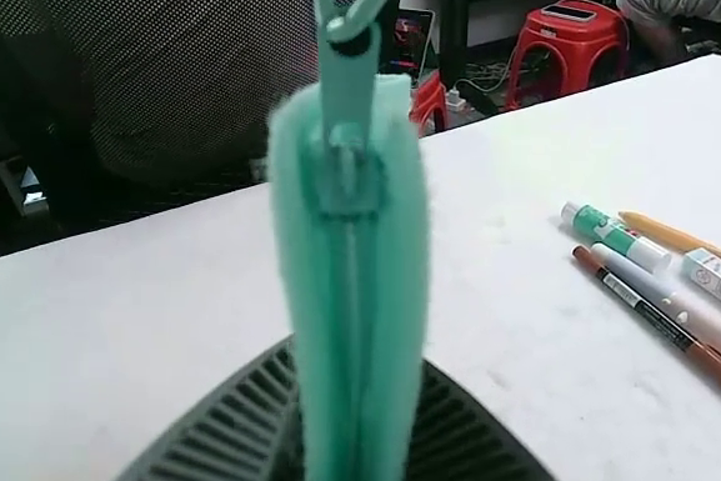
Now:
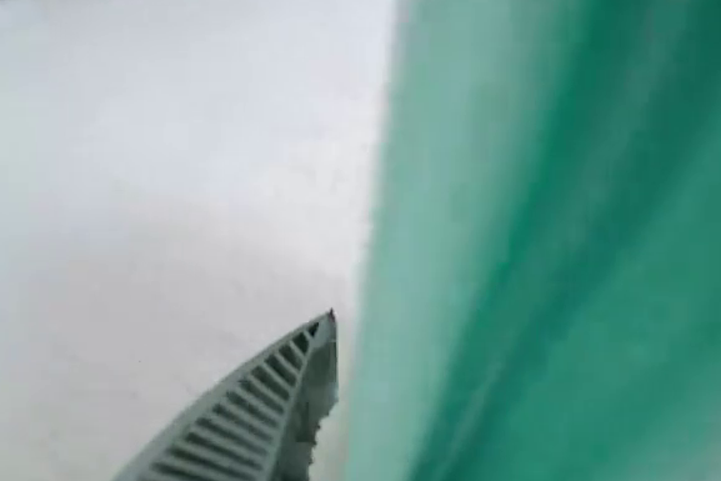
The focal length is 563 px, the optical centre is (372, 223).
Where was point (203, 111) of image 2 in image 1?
[197, 318]
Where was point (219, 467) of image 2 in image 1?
on the gripper
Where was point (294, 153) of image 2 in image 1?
hidden
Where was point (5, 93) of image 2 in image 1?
[17, 301]
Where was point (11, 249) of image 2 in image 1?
[1, 453]
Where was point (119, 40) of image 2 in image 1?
[128, 254]
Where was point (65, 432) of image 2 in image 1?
out of view
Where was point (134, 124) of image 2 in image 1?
[133, 330]
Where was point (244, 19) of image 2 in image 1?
[241, 236]
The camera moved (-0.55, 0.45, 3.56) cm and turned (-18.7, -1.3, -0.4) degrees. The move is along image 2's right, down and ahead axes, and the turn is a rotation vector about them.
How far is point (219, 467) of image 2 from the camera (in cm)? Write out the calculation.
Match in image 1: it moves with the camera, so can't triangulate
Depth by eye ≈ 8.4 cm
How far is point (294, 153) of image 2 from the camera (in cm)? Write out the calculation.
Match in image 1: hidden, so can't triangulate
Depth by eye ≈ 28.9 cm
